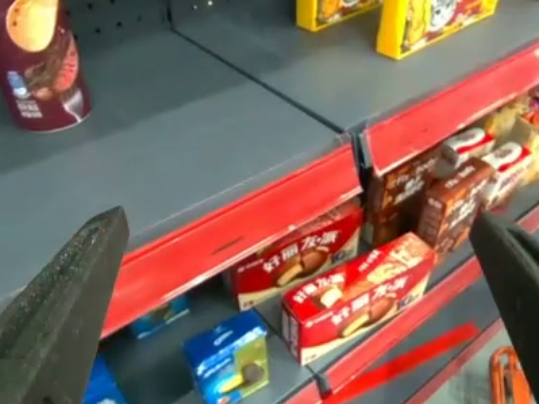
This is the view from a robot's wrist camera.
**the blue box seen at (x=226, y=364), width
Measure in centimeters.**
9.8 centimeters.

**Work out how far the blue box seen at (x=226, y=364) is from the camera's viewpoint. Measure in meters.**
0.531 meters.

